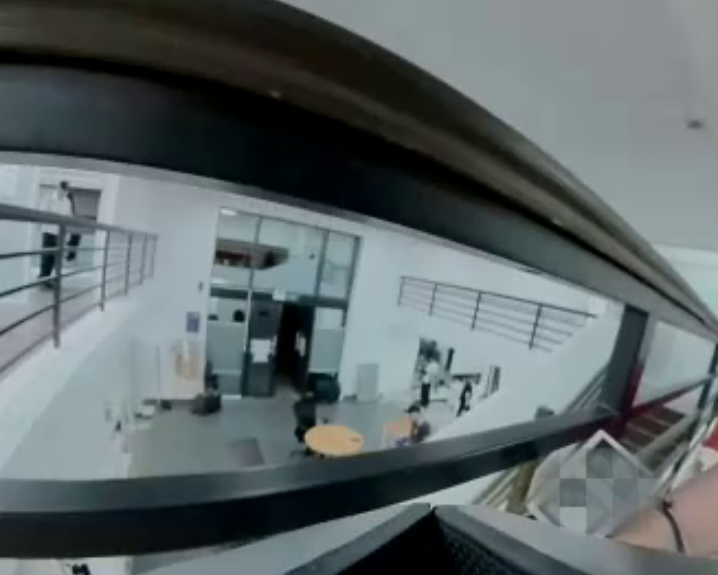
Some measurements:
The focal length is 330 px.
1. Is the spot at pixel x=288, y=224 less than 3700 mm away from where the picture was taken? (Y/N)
N
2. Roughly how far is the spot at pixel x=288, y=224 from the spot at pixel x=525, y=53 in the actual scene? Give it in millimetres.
6561 mm
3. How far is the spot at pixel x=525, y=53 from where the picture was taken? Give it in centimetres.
263.7 cm
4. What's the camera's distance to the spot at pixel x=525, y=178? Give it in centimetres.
19.0 cm
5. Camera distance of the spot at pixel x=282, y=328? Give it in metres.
8.609 m
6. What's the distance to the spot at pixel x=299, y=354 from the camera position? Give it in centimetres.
886.8 cm
